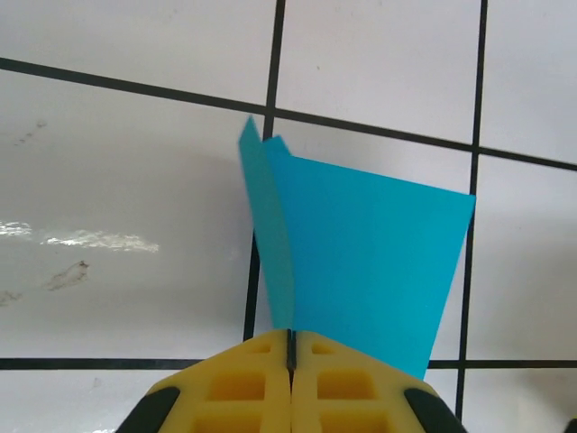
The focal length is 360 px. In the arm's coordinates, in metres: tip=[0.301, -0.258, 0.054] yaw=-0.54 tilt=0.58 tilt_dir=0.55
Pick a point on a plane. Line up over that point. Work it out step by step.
Plane: pixel (361, 244)
Going straight down, the gripper lands at: (256, 311)
Gap right in the picture ≈ 0.032 m
Gap up in the picture ≈ 0.026 m
Picture right, in the arm's axes = (cos(yaw), sin(yaw)) = (cos(-0.54), sin(-0.54)) = (0.858, -0.514)
Picture up, in the arm's axes = (-sin(yaw), cos(yaw)) = (0.514, 0.858)
Move = gap right × picture right + gap up × picture up = 0.032 × (0.858, -0.514) + 0.026 × (0.514, 0.858) = (0.041, 0.006) m
Target = tip + move = (0.301, -0.258) + (0.041, 0.006) = (0.342, -0.252) m
Length of the move = √(0.041² + 0.006²) = 0.041 m
Already lined up (within 0.02 m)? 0.041 ≥ 0.02, so no
